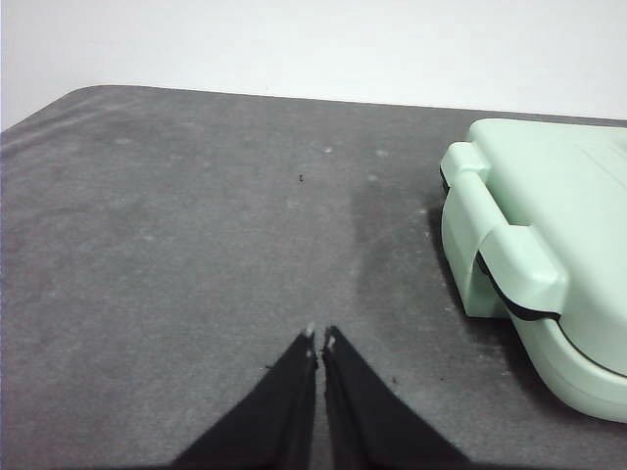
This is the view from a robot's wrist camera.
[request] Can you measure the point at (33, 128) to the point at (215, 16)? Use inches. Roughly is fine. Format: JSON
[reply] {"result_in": 11}
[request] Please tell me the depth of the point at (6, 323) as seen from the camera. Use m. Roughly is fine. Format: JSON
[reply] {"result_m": 0.27}
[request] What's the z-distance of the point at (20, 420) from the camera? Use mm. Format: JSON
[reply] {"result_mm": 217}
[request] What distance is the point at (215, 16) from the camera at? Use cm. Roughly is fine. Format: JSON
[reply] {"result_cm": 62}
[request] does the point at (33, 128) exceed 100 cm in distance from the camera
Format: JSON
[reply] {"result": false}
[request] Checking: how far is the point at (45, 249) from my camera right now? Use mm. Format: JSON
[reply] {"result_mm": 331}
